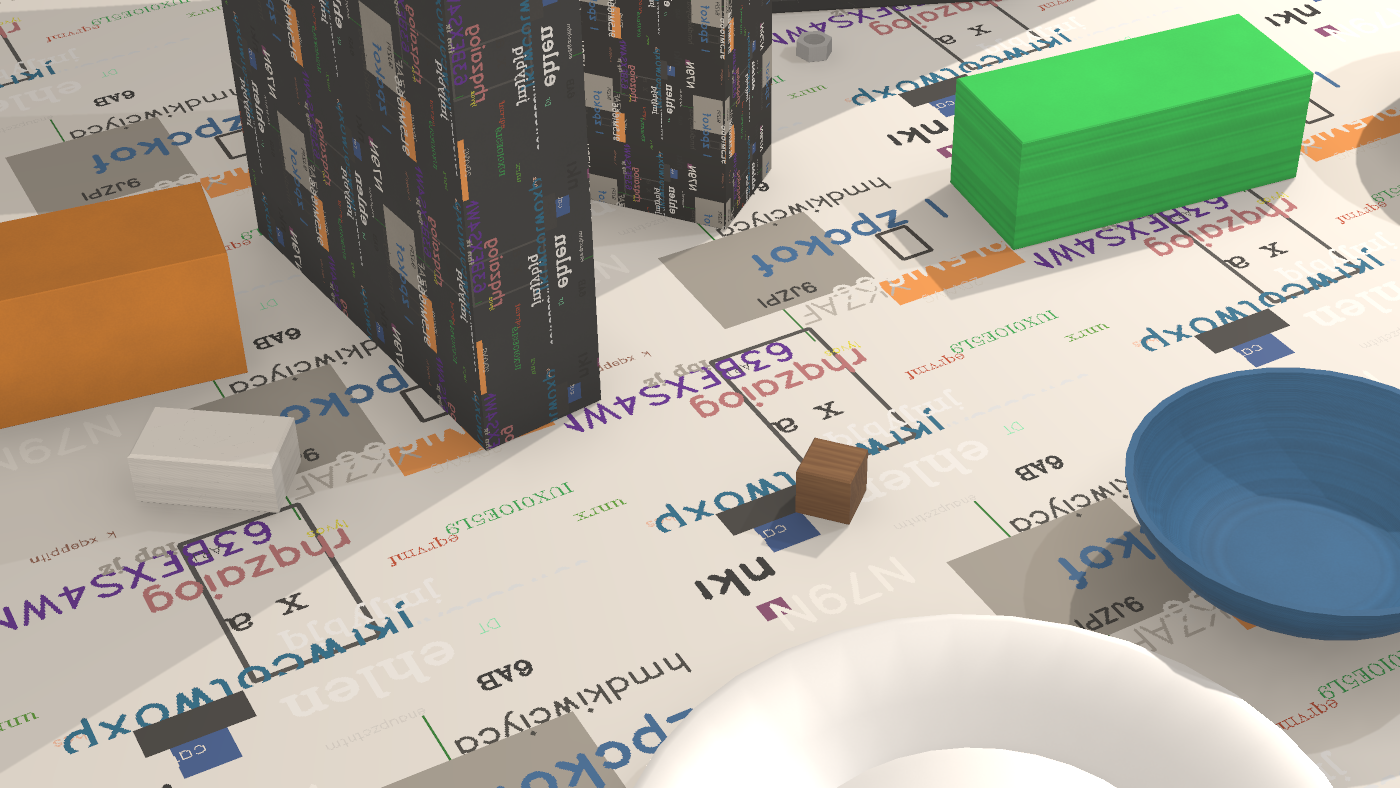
Question: camera to the nut located at (814, 46) distance pls
Answer in a sentence.
Answer: From the viewpoint of this photo, the nut located at (814, 46) is 113.3 centimetres away.

Question: What depth would a depth sensor at the camera report for the spot at (595, 234)? Answer in a sentence.
Answer: The range from the camera to the spot at (595, 234) is 101.9 centimetres.

Question: Check which of the block located at (1128, 129) and the spot at (1080, 647) is farther from the camera. Answer in a sentence.
Answer: Looking at the block located at (1128, 129) and the spot at (1080, 647), the one further back is the block located at (1128, 129).

